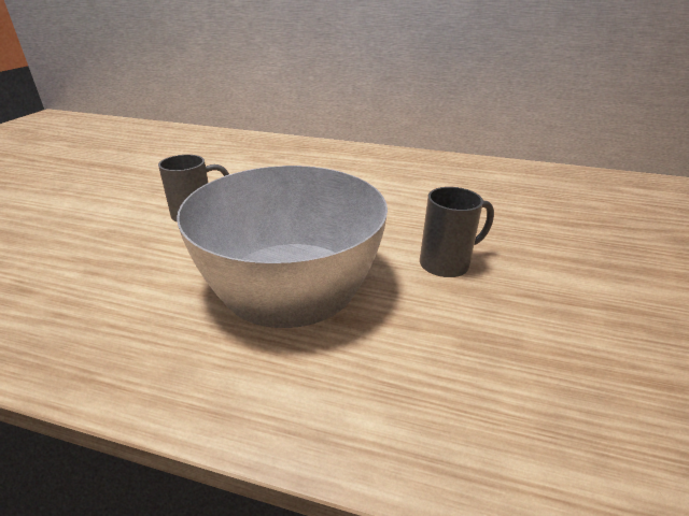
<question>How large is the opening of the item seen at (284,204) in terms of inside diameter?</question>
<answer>23.5 cm</answer>
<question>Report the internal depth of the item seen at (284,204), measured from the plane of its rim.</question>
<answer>10.9 cm</answer>
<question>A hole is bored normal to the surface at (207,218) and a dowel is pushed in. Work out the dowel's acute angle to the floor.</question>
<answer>13 degrees</answer>
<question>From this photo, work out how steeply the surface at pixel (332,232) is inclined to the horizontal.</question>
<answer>68 degrees</answer>
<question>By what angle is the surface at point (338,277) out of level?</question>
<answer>78 degrees</answer>
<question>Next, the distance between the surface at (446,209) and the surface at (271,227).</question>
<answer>25.0 cm</answer>
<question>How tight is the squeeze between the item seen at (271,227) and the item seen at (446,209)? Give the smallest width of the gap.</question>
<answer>6.4 cm</answer>
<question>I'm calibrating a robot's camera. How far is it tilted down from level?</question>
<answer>34 degrees</answer>
